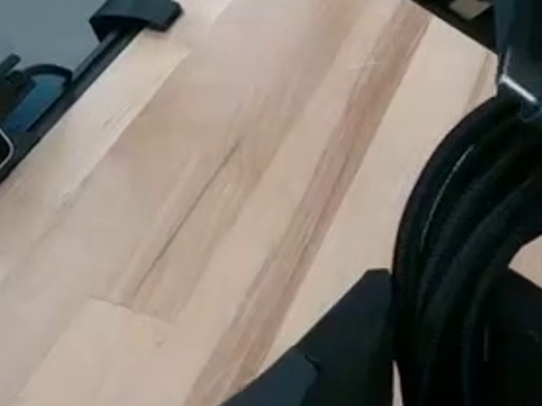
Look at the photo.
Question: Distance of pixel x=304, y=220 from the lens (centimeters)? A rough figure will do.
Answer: 31 cm

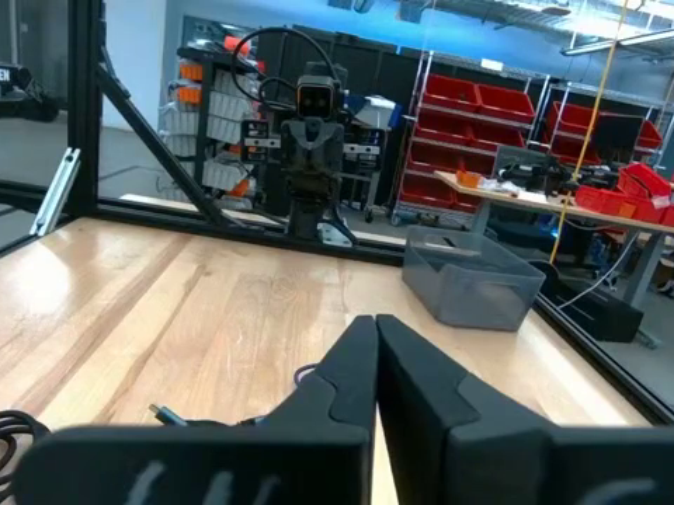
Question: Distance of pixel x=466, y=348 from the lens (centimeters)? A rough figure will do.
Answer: 53 cm

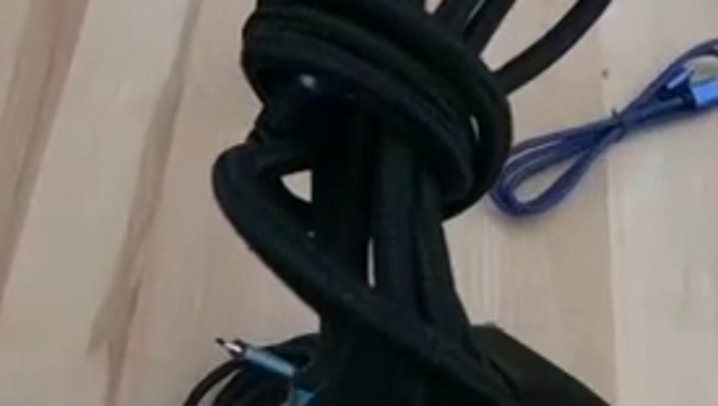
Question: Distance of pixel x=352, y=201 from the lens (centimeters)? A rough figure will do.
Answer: 11 cm

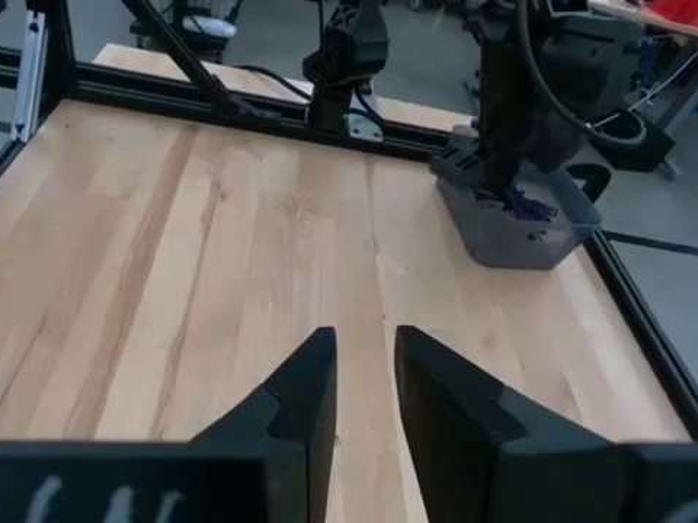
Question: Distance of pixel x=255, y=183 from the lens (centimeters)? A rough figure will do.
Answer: 57 cm

